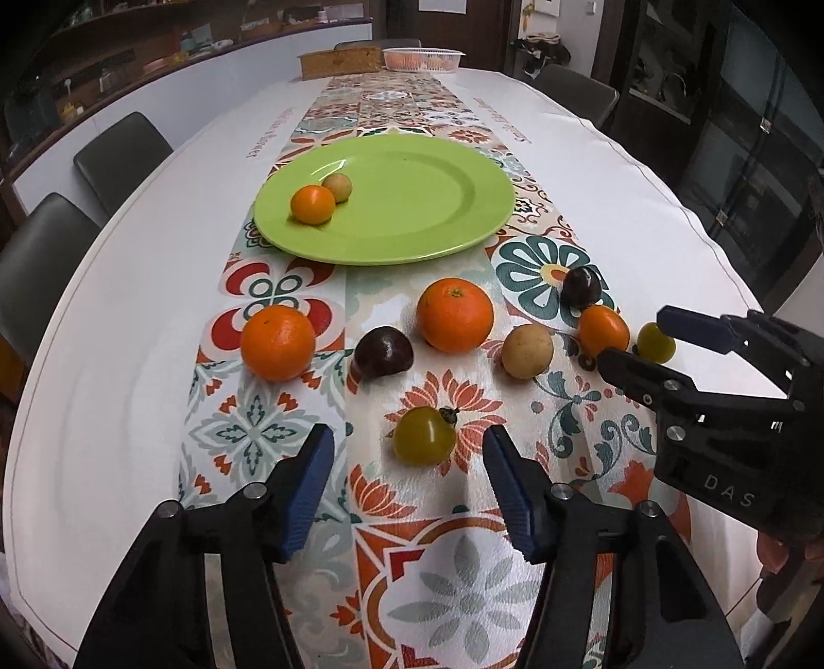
Which side of the pale round fruit near 338,187 needs a block so the smaller orange near 604,331 can't slide sideways into it, right or left, from the camera's view? -> right
Is the smaller orange near 604,331's pixel x-coordinate less than half the image width? -> no
Looking at this photo, which side of the tan fruit near 527,351 holds the small orange near 313,205, right or left? -> left
